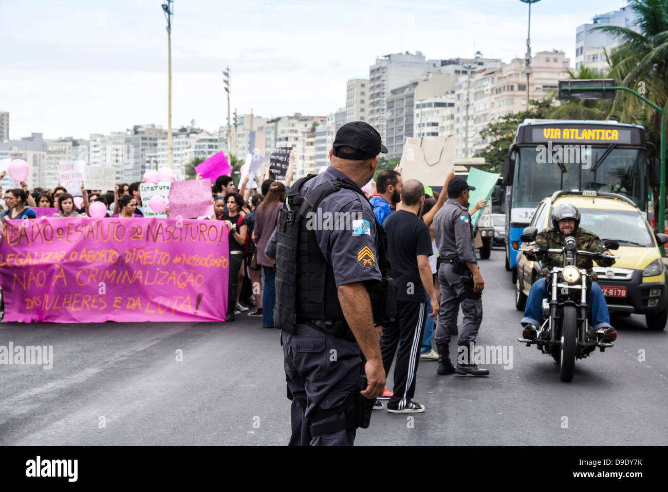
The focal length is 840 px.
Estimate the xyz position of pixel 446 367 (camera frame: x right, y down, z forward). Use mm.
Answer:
(1160, 1250, 8633)

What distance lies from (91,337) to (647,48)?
30771mm

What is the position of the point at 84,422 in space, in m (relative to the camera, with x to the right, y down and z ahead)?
(-1.94, 1.37, 6.50)

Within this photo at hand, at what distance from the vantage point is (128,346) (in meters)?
10.1

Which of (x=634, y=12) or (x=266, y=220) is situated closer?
(x=266, y=220)

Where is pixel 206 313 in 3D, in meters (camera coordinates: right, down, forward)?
(-1.87, 0.99, 12.21)

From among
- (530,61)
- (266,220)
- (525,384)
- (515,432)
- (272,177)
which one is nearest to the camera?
(515,432)

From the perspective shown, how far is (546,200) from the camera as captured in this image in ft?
45.0

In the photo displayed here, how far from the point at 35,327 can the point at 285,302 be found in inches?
335

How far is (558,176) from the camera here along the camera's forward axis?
55.9ft

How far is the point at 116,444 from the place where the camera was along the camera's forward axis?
5.85 m

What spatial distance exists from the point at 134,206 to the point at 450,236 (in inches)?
231

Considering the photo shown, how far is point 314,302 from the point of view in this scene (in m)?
3.85

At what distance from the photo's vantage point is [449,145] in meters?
13.8

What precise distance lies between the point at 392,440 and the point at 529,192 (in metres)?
11.9

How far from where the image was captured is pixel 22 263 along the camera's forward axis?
1205cm

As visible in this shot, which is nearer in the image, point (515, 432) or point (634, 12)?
point (515, 432)

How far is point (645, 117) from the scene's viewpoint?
36125 millimetres

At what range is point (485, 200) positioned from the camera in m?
9.92
